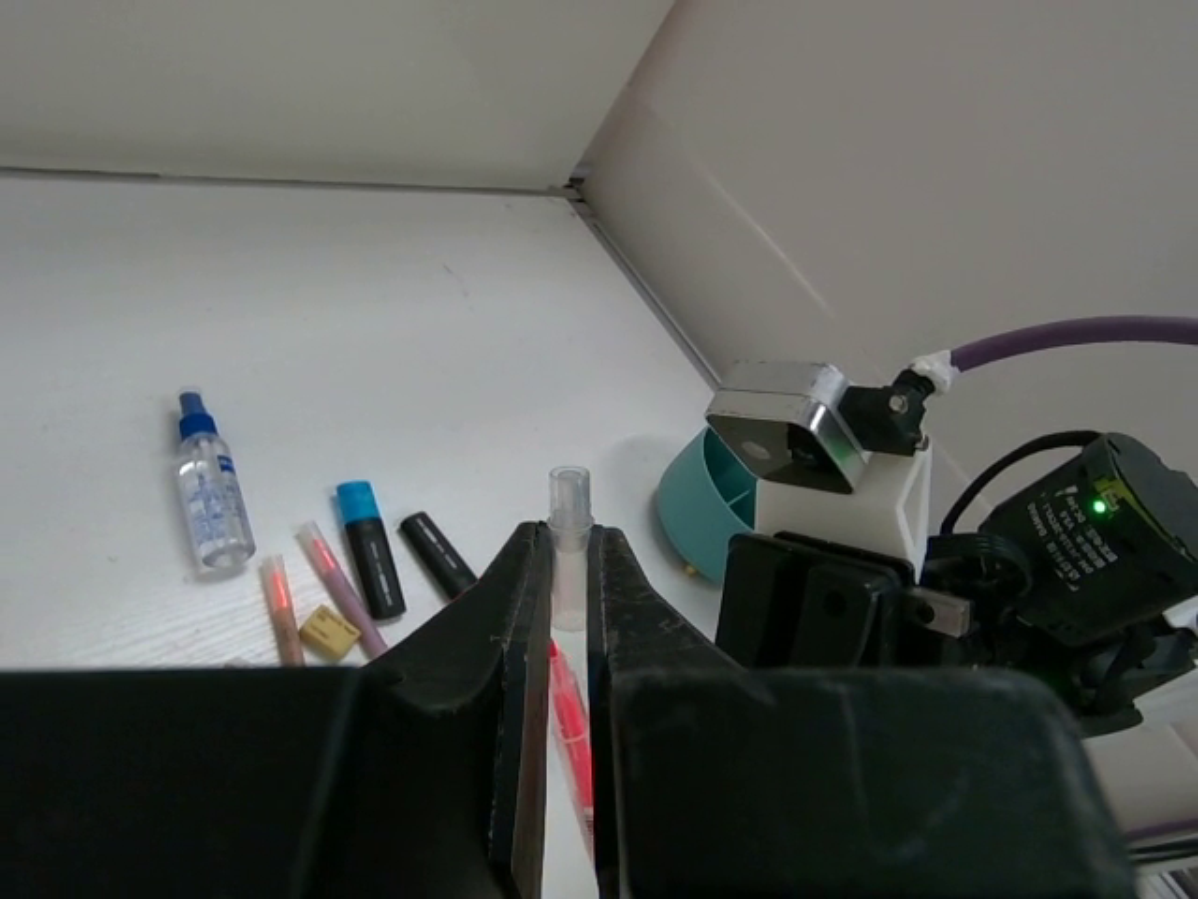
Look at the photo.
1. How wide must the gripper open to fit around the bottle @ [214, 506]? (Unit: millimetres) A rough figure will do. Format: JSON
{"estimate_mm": 34}
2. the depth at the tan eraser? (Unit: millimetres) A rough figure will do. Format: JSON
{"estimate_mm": 465}
